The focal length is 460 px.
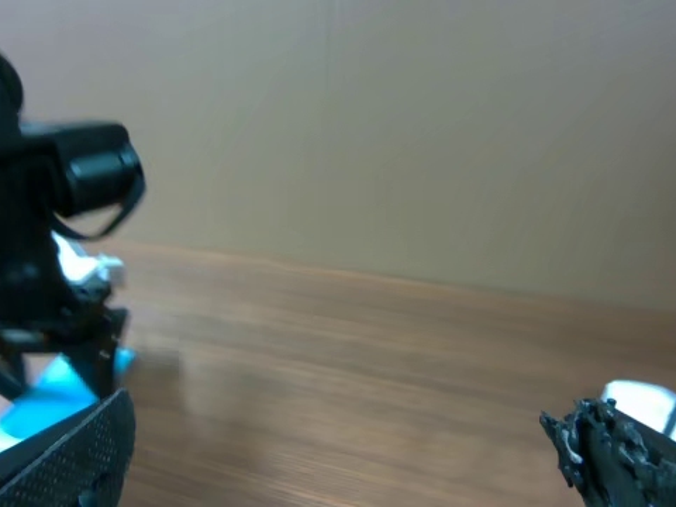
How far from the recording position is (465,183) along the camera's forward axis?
593 millimetres

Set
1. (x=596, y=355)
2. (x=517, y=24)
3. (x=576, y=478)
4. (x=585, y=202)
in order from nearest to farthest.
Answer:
(x=576, y=478)
(x=596, y=355)
(x=517, y=24)
(x=585, y=202)

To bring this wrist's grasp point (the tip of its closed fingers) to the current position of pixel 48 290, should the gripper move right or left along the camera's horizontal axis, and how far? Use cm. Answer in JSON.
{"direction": "left", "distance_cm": 20.2}

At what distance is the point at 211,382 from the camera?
424 millimetres

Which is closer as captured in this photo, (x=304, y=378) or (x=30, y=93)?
(x=304, y=378)

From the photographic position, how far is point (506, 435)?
364 mm

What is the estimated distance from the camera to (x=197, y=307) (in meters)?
0.555

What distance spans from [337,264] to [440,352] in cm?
25.2

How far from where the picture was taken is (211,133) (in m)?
0.666

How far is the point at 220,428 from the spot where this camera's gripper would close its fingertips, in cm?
30.9

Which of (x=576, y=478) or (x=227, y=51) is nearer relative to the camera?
(x=576, y=478)

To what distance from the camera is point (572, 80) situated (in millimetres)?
517

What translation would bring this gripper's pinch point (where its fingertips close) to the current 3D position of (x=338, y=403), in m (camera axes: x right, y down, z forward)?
(-0.002, 0.097, 0.305)

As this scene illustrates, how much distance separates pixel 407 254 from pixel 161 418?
0.389 metres

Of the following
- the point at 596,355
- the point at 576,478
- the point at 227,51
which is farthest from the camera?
the point at 227,51

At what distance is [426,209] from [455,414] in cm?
30.5

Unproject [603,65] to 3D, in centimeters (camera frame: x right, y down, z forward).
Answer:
(30.1, -21.3, 50.3)

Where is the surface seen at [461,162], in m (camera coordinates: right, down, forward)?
(0.160, -0.117, 0.585)

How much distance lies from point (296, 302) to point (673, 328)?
0.460 metres

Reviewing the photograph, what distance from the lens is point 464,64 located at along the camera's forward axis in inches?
21.35

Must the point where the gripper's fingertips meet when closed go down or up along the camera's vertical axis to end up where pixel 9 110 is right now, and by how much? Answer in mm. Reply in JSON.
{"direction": "up", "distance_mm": 121}

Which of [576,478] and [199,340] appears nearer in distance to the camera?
[576,478]

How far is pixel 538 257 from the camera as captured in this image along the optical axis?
60.1cm

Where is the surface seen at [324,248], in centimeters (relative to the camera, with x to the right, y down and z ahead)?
(-1.9, -0.7, 68.2)

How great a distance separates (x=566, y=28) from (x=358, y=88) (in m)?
0.250

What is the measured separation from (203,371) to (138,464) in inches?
4.43

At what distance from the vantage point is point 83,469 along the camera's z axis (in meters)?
0.079
